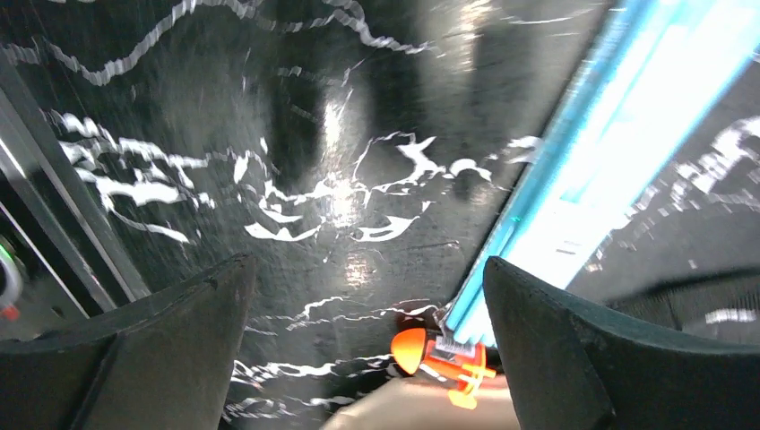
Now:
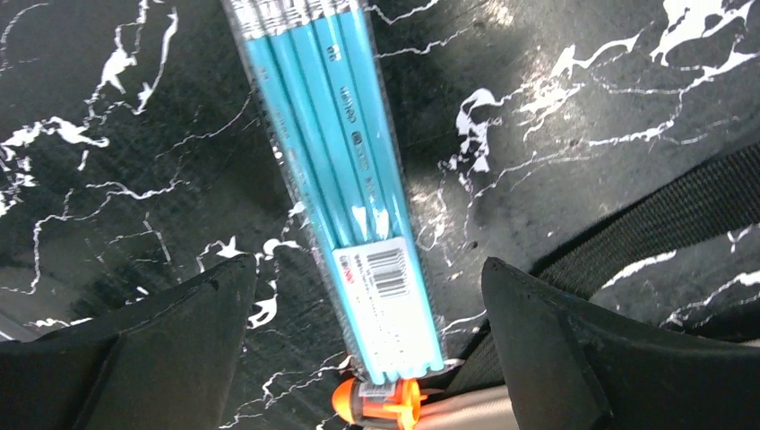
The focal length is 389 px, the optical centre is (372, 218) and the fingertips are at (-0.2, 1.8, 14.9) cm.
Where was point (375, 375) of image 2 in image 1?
[460, 333]
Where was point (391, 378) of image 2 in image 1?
[473, 341]
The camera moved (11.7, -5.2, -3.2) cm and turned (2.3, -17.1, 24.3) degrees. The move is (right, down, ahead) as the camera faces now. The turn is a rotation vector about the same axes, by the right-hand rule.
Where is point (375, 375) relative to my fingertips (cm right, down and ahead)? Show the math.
Same point in image 1: (460, 333)
Lens distortion: small
Without the rotation = (460, 333) rotated by (-2.3, 17.1, -24.3) degrees = (646, 287)
Disparity in x = 646 - 375 = 271 px
Pixels from centre = 646 - 372 = 274 px
Depth = (focal length * move right - pixels from centre * move ahead) / disparity = (389 * 11.7 - 274 * (-3.2)) / 271 = (4551.3 - (-876.8)) / 271 = 5428.1 / 271 = 20.0 cm
Right of the camera = (x - centre x) * depth / focal length = (375 - 372) * 20.0 / 389 = 0.2 cm
Down from the camera = (y - centre y) * depth / focal length = (375 - 218) * 20.0 / 389 = 8.1 cm
From the fingertips = (right, down, depth) - fingertips = (0.2, 8.1, 20.0) - (-0.2, 1.8, 14.9) = (0.4, 6.3, 5.1) cm
Between the fingers? no
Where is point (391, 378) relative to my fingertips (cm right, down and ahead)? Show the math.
Same point in image 1: (473, 341)
Lens distortion: small
Without the rotation = (473, 341) rotated by (-2.3, 17.1, -24.3) degrees = (667, 290)
Disparity in x = 667 - 391 = 276 px
Pixels from centre = 667 - 372 = 295 px
Depth = (focal length * move right - pixels from centre * move ahead) / disparity = (389 * 11.7 - 295 * (-3.2)) / 276 = (4551.3 - (-944)) / 276 = 5495.3 / 276 = 19.9 cm
Right of the camera = (x - centre x) * depth / focal length = (391 - 372) * 19.9 / 389 = 1.0 cm
Down from the camera = (y - centre y) * depth / focal length = (378 - 218) * 19.9 / 389 = 8.2 cm
From the fingertips = (right, down, depth) - fingertips = (1.0, 8.2, 19.9) - (-0.2, 1.8, 14.9) = (1.2, 6.4, 5.0) cm
Between the fingers? no
